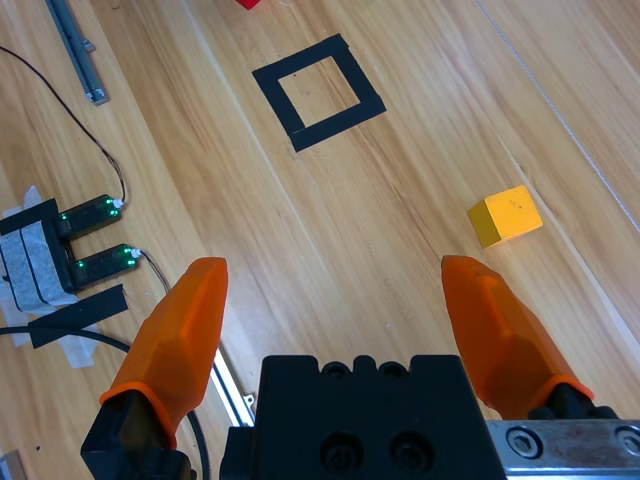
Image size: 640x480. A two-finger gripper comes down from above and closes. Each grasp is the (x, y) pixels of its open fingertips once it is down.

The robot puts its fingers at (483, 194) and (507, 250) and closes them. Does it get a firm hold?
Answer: Yes

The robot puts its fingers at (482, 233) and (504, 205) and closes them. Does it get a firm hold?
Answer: No

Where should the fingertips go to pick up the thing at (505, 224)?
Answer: [[485, 191], [510, 251]]

